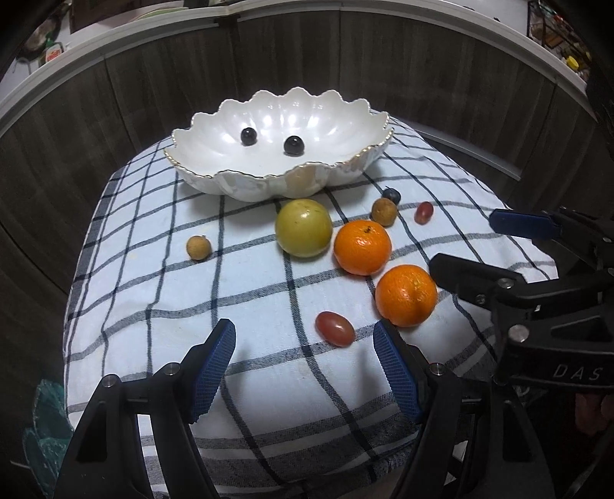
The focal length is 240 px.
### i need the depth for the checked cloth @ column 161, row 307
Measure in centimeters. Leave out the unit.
17.3

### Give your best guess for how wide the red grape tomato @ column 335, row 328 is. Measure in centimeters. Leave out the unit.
2.0

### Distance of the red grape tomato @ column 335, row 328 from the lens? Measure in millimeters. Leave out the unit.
148

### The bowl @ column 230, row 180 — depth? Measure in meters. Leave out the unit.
0.177

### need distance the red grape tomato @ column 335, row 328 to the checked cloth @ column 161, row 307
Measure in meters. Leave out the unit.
0.143

